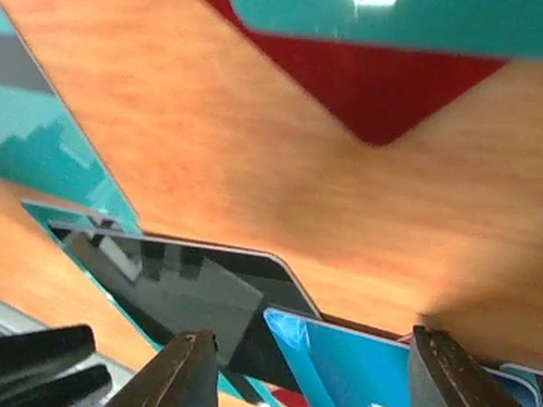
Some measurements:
Seen from the camera, pixel (165,32) lies at a depth of 0.076 meters.
Pixel (394,157) lies at roughly 0.069 meters from the camera.
From the viewpoint of this photo, pixel (353,383) is 0.123 meters away.
Pixel (154,81) lies at roughly 0.086 meters from the camera.
The distance from the camera to pixel (331,33) is 0.059 meters.
The range from the camera to pixel (106,352) is 0.262 meters.
In this image, the depth of pixel (416,138) is roughly 0.065 meters.
